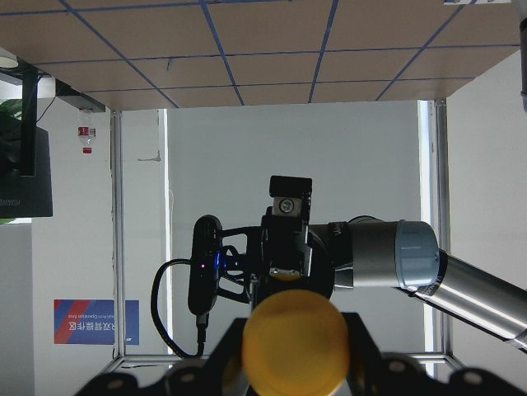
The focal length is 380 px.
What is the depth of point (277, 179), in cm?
24.5
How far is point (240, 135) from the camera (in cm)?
251.1
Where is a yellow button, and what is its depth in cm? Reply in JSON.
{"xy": [295, 346], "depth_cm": 12.9}
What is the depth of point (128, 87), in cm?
115.0
